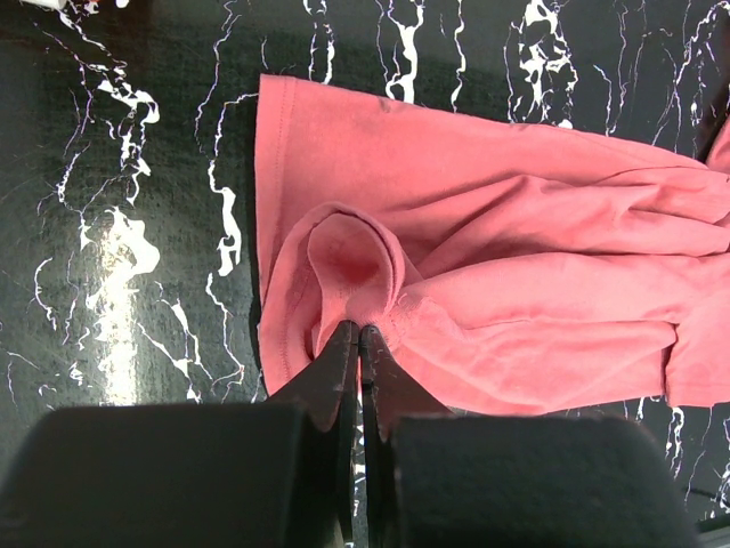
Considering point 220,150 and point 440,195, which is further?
point 440,195

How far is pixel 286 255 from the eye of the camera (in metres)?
0.253

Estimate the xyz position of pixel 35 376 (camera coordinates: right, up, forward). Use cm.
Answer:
(-18.4, -5.4, 24.4)

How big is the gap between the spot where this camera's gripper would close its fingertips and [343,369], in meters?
0.049

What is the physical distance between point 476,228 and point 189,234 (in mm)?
180

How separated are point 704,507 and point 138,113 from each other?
25.45 inches

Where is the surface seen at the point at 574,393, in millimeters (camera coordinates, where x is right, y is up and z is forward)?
(163, -90, 346)

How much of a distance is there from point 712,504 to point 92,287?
635 mm

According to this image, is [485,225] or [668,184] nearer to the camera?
[485,225]

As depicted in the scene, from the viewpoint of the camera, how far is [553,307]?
0.310 m

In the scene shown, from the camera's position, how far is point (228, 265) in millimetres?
267

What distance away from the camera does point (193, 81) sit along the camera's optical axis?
0.794ft

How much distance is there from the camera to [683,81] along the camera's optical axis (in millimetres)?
357

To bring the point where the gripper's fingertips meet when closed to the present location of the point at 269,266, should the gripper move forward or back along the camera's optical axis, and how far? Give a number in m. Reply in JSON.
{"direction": "forward", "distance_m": 0.119}

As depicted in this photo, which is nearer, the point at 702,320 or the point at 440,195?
the point at 440,195

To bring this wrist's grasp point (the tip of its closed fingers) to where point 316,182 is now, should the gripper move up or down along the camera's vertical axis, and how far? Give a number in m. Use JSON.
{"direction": "up", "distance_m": 0.077}

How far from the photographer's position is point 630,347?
35.8cm

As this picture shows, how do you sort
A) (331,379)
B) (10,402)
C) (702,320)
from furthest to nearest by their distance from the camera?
(702,320)
(10,402)
(331,379)

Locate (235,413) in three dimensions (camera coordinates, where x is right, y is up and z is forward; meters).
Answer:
(-0.010, -0.010, 0.034)

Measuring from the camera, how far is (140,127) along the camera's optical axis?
0.780ft

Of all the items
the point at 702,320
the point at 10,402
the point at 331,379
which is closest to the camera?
the point at 331,379

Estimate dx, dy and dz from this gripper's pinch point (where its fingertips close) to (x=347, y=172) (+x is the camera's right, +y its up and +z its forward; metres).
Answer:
(-0.010, 0.084, 0.124)

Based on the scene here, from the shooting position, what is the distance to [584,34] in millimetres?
318

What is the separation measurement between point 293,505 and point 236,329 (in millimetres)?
249

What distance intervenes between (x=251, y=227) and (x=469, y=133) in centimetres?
15.4

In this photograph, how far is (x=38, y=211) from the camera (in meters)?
0.230

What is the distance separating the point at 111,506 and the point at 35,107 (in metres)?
0.263
